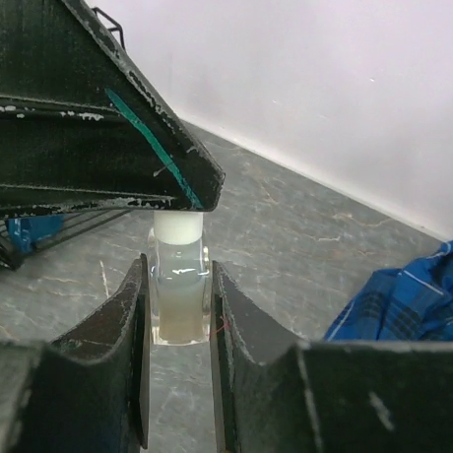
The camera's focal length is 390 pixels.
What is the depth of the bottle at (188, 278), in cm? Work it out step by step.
Real span ≈ 2.0 cm
Opposite edges: (150, 278), (211, 278)
Span in pixels = 211 − 150 = 61 px
Distance from the camera = focal length × real span ÷ span in pixels = 390 × 2.0 ÷ 61 = 12.8 cm
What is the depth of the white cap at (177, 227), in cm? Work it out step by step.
Real span ≈ 1.6 cm
Opposite edges: (154, 227), (202, 227)
Span in pixels = 202 − 154 = 48 px
Distance from the camera = focal length × real span ÷ span in pixels = 390 × 1.6 ÷ 48 = 13.0 cm
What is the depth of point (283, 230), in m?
0.63
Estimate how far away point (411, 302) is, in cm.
45.6
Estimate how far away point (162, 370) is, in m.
0.46
